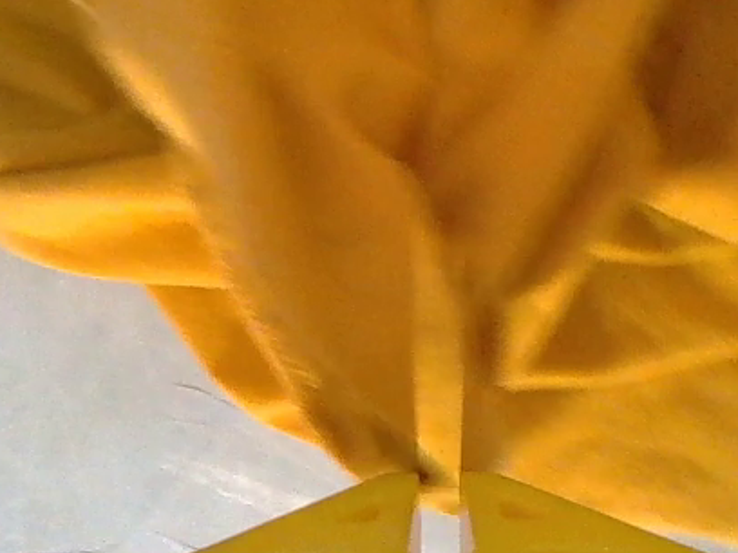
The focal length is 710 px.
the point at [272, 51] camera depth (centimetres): 10.3
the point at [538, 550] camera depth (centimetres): 7.1
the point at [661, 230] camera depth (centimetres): 12.8
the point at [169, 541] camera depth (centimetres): 18.4
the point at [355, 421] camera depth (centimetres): 10.5
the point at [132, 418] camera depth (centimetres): 18.9
